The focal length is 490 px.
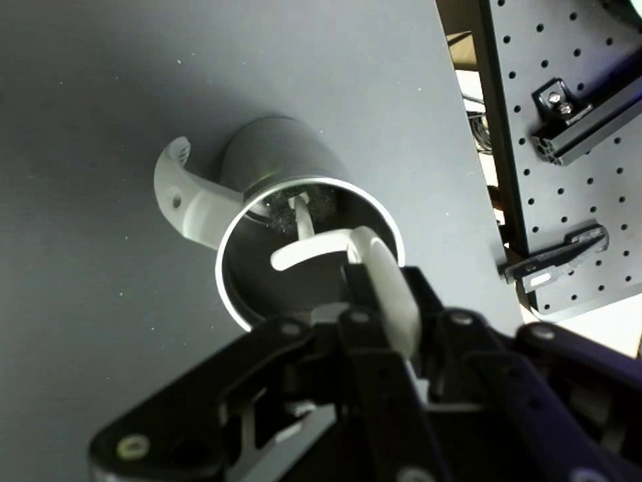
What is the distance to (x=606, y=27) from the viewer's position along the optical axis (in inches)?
17.37

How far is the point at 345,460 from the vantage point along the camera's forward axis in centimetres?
8.3

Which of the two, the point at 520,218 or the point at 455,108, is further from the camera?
the point at 520,218

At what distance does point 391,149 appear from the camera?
447 millimetres

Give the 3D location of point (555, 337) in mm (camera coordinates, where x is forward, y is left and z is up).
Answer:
(121, -56, -23)

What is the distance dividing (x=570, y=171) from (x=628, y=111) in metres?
0.068

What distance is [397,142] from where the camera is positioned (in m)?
0.446

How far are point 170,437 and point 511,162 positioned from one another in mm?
451

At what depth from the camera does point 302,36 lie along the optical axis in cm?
40.3

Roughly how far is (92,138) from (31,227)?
99 mm

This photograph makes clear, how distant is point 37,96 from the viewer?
15.14 inches

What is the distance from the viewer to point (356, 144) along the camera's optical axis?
1.443 feet

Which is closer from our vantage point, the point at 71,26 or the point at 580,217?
the point at 71,26

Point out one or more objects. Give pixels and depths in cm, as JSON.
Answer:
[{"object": "brush", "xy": [383, 268], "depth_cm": 15.9}, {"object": "perforated metal board", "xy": [620, 181], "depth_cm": 49.4}]

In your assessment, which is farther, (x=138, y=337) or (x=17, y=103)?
(x=138, y=337)

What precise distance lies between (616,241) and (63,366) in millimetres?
566

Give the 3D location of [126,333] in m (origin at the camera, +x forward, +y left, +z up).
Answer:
(0.465, 0.188, -0.089)

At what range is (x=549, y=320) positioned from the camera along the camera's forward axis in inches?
21.08
